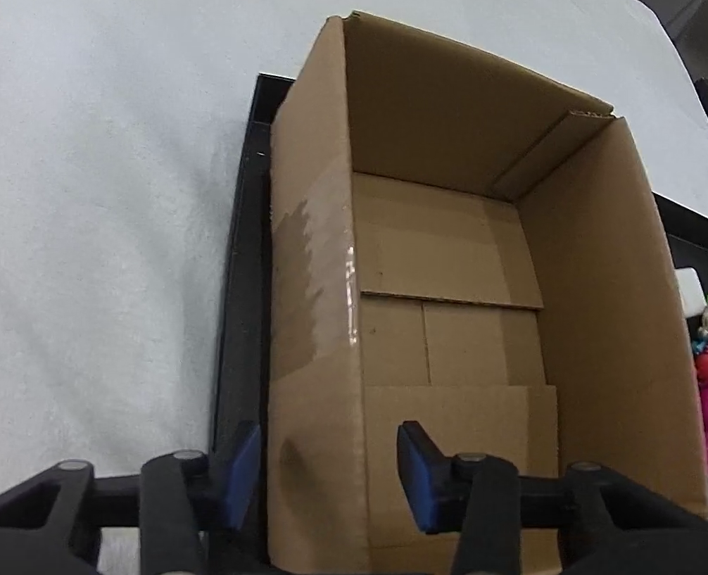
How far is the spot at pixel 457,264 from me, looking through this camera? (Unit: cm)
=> It's 26.8 cm away.
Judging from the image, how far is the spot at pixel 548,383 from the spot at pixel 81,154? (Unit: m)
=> approx 0.270 m
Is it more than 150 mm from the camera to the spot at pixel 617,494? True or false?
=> False.
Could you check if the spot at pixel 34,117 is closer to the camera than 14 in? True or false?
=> True.
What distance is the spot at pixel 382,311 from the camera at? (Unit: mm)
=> Roughly 246 mm.
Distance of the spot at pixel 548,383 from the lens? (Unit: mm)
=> Its depth is about 265 mm.
